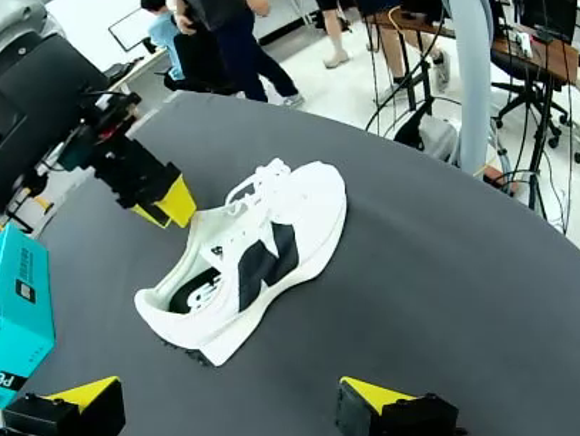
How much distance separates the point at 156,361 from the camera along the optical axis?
13.22 inches

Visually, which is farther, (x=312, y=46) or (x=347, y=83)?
(x=312, y=46)

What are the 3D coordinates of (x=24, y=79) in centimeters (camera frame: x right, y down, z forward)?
(-14.4, -9.2, 11.0)

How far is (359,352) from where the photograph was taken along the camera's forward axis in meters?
0.276

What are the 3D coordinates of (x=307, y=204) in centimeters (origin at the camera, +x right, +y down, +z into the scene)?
(2.0, -1.6, 34.7)

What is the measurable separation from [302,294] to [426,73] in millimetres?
1306

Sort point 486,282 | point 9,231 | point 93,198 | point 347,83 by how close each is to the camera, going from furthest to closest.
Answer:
point 347,83 → point 93,198 → point 9,231 → point 486,282

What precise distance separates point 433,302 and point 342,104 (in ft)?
6.398

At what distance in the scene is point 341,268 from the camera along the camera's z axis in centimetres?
34.4

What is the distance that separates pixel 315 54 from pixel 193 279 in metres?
3.044

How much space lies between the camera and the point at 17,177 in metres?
0.114

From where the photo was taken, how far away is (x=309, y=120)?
0.560m

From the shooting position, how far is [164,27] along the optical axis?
1.743 metres

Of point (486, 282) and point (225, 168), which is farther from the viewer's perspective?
point (225, 168)

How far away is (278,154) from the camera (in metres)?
0.522

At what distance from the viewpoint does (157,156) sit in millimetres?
706

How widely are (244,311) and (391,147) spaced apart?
12.93 inches

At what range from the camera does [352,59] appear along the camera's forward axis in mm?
2465

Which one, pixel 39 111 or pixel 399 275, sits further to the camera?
pixel 399 275

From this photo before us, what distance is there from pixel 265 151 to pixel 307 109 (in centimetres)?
171.8

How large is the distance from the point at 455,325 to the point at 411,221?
0.453 ft

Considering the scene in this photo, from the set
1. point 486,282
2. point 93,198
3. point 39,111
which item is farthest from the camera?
point 93,198

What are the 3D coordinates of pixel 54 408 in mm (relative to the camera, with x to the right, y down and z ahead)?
(-60, 48, 49)
